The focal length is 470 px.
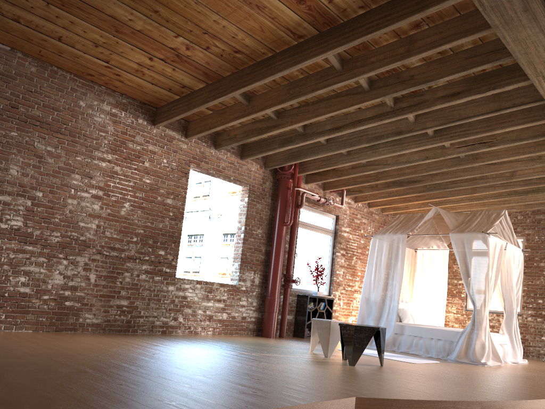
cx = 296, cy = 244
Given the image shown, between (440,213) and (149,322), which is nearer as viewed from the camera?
(149,322)

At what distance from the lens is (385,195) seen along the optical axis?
10.4 m

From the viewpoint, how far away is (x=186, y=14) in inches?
189

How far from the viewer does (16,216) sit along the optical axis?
5700 millimetres

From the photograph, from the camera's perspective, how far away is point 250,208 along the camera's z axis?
851 cm

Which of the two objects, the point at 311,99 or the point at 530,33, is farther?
the point at 311,99

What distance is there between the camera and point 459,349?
7.44 m

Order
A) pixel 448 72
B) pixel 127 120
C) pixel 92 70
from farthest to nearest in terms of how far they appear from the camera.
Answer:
1. pixel 127 120
2. pixel 92 70
3. pixel 448 72

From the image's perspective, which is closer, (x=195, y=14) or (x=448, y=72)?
(x=195, y=14)

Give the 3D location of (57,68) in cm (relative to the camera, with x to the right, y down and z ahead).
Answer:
(-308, -228, 606)

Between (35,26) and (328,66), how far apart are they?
130 inches

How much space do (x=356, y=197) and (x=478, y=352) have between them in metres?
4.78

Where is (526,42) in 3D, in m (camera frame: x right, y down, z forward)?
(2.00, -1.76, 4.09)

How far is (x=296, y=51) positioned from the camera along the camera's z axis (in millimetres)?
5182

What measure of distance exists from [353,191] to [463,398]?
6.60 m

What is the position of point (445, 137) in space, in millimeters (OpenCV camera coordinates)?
(2234, -1620, 7045)

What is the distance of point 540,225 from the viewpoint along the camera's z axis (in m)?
10.4

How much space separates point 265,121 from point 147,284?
3035 mm

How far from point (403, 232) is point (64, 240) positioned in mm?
5642

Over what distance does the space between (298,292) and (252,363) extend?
4512 millimetres

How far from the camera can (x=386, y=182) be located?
9.73 m

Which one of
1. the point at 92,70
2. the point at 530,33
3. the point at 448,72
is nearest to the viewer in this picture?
the point at 530,33

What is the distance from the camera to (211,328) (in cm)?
786
